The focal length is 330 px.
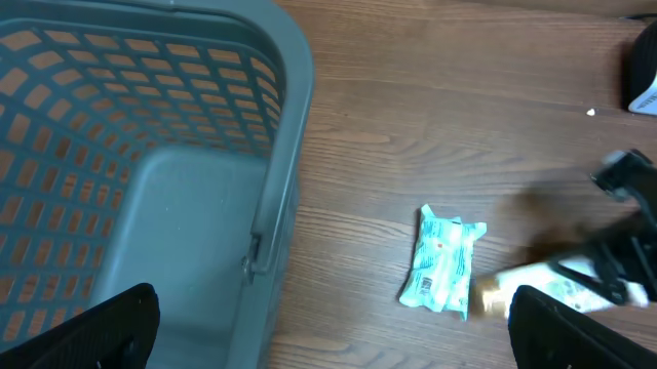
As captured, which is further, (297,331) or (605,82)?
(605,82)

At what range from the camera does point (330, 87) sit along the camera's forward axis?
508mm

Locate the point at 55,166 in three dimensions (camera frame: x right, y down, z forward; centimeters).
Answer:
(-28.1, -2.0, 33.8)

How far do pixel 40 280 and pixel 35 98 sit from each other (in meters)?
0.183

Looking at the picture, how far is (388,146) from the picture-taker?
479 millimetres

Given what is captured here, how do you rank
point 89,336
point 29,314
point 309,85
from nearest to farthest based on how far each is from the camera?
1. point 89,336
2. point 309,85
3. point 29,314

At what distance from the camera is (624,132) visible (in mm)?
465

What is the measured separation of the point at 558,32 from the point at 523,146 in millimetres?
205

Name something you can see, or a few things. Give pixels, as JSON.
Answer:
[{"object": "grey plastic mesh basket", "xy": [277, 154]}]

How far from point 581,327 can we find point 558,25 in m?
0.610

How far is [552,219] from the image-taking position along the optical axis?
440 mm

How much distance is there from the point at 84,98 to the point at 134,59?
0.350 feet

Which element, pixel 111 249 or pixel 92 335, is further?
pixel 111 249

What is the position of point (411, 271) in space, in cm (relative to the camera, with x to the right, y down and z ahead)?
(10.5, 11.1, 43.2)

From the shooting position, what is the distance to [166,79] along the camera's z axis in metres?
0.306

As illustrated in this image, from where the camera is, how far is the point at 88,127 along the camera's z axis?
14.24 inches

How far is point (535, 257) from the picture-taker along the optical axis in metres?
0.429

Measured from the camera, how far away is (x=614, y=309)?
408 mm
